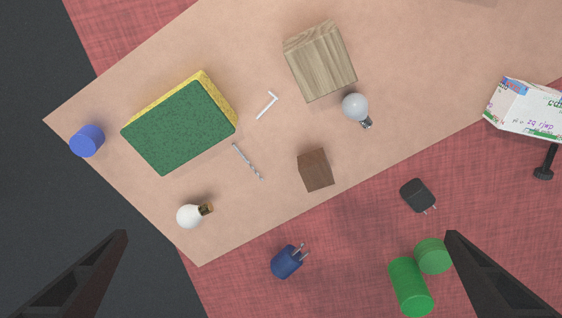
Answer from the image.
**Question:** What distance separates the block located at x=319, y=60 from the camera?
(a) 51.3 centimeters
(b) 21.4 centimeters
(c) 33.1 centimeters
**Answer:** c

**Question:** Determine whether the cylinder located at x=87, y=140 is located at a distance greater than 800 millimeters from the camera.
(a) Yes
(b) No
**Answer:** b

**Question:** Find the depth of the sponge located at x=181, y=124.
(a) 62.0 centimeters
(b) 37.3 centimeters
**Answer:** b

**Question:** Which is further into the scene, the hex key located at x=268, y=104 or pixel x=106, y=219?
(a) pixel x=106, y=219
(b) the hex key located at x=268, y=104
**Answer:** a

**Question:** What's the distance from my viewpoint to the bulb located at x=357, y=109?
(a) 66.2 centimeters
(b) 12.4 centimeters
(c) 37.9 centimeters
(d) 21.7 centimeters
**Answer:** c

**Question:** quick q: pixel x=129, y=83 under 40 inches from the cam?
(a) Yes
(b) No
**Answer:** a

